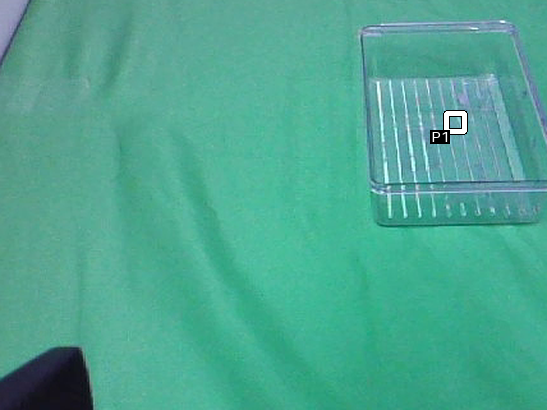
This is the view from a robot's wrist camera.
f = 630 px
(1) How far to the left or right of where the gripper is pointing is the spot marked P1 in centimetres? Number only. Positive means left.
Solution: -10.1
